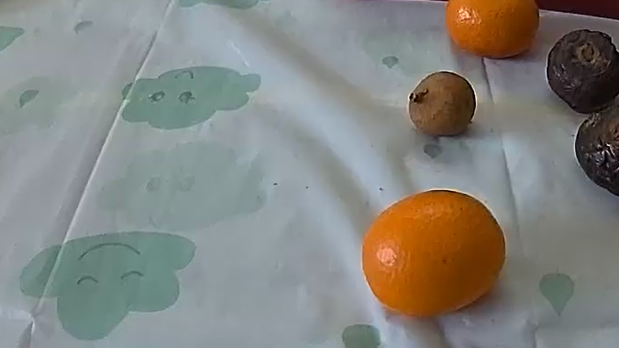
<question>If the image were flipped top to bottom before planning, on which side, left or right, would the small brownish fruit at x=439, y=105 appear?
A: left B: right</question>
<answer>B</answer>
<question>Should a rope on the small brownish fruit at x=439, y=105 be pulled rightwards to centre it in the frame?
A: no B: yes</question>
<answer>A</answer>
